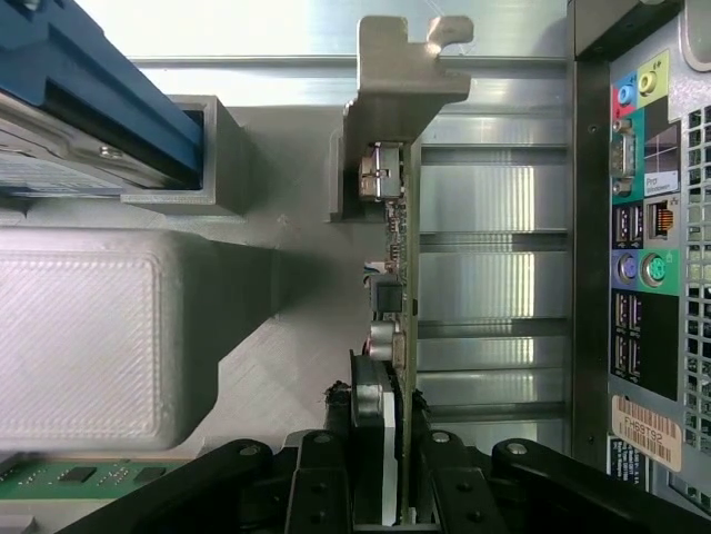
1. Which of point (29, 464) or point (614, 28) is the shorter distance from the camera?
point (614, 28)
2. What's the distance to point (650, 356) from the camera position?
about 162 millimeters
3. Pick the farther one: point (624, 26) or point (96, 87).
point (624, 26)
